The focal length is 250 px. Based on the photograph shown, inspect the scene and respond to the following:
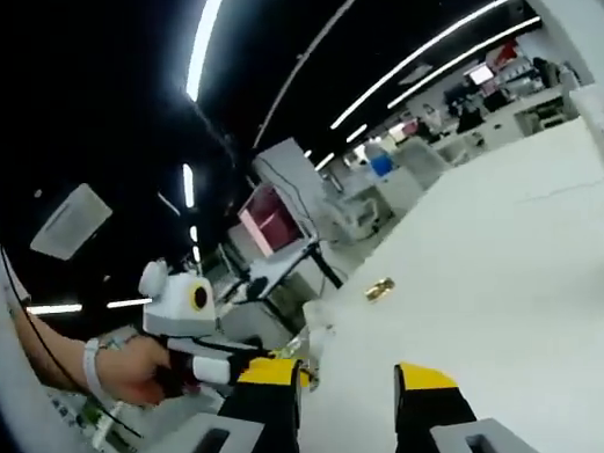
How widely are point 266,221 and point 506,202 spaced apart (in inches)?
28.86

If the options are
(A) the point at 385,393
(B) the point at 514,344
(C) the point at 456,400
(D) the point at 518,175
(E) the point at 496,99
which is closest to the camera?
(C) the point at 456,400

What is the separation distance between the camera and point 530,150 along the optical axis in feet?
1.630

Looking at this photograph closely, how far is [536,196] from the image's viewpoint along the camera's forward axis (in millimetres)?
308

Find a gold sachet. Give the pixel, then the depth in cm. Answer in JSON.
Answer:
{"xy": [377, 291], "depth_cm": 46.1}

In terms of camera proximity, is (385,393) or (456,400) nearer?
(456,400)

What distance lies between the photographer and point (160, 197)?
135.9 cm

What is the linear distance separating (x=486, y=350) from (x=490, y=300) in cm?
7.8

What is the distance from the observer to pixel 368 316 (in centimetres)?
40.7

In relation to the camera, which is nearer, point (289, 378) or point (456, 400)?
point (456, 400)

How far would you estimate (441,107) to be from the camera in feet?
13.202

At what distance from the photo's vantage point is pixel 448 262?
0.372 m

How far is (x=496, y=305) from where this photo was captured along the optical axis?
20.9 cm

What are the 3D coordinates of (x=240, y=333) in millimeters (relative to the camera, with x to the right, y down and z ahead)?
(-461, 739, 1594)

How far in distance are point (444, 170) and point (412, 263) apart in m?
1.511

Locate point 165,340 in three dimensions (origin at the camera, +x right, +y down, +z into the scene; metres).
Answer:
(-0.139, 0.104, 0.195)

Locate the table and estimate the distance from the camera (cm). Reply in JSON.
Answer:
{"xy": [514, 308], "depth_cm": 18.3}

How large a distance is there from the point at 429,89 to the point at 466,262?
524.5 cm

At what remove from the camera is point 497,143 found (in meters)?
1.544
